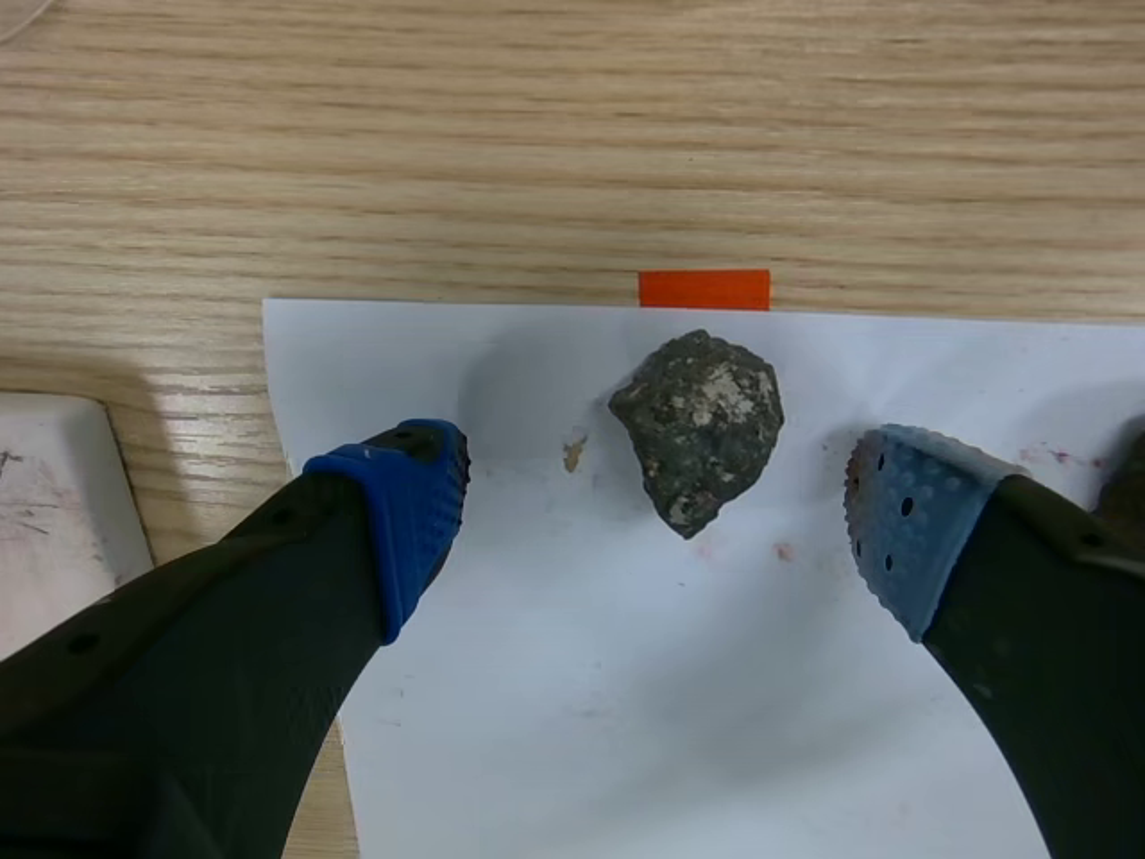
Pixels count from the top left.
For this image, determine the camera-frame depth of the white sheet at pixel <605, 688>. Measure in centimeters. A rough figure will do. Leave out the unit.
15

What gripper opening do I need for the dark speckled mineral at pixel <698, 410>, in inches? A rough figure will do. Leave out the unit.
1

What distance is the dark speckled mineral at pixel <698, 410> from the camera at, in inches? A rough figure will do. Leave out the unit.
4

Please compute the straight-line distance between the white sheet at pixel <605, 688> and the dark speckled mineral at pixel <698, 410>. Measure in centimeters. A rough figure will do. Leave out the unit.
7

